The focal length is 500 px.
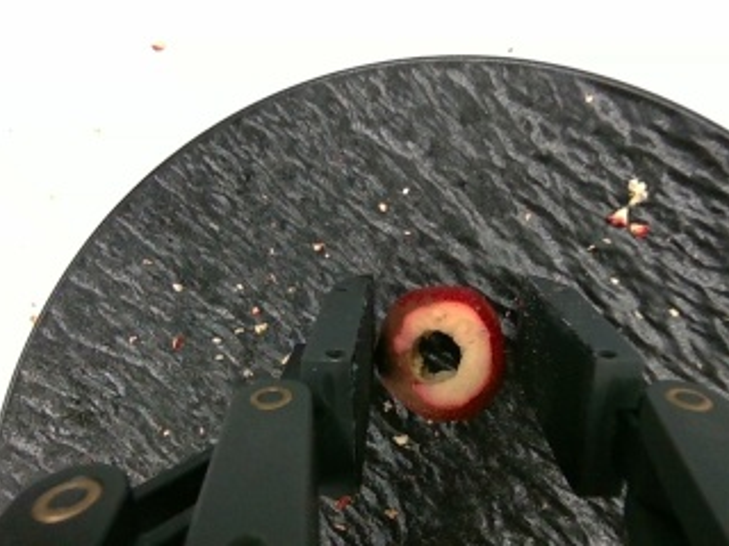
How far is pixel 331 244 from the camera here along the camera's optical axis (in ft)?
0.40

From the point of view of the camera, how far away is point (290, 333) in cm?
12.4

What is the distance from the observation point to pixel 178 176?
0.405 feet

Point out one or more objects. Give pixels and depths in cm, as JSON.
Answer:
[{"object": "plate", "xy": [265, 205], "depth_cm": 12.3}]

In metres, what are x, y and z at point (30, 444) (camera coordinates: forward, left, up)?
(0.124, 0.079, -0.041)

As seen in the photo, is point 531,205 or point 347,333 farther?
point 531,205

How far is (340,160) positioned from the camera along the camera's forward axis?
12.0cm

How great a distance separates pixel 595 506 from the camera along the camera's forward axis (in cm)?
10.6

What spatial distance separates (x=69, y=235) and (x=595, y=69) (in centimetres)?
15.7

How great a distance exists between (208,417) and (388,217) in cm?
6.7

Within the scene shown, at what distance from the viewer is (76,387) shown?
0.413ft

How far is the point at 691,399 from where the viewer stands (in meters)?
0.06

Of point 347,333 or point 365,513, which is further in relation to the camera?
point 365,513

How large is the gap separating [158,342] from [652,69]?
0.14 meters

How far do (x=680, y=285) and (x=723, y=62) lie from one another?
0.06 meters

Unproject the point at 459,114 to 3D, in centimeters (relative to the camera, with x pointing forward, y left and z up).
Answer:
(11.3, -2.2, 3.7)

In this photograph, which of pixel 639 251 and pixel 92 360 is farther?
pixel 92 360

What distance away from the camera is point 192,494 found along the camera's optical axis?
0.07 meters
